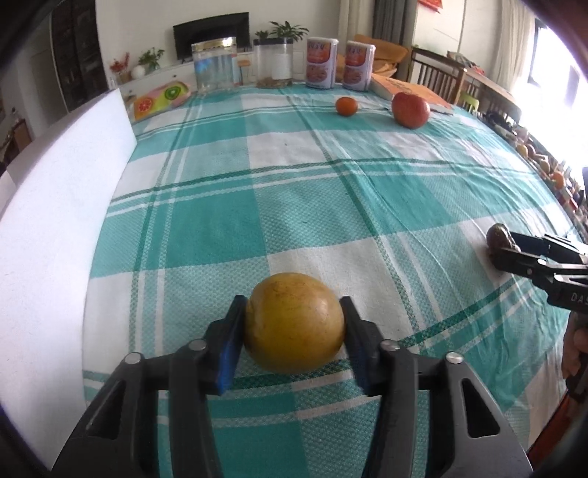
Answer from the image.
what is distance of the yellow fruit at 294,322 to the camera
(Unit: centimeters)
Somewhere near 8.6cm.

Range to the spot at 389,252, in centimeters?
I'd say 15.3cm.

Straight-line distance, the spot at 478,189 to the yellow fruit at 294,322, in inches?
Best guess: 11.5in.

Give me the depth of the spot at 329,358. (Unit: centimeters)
Maybe 9.1cm.

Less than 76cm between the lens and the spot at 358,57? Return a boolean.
True

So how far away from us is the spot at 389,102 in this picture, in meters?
Somewhere near 0.374m.

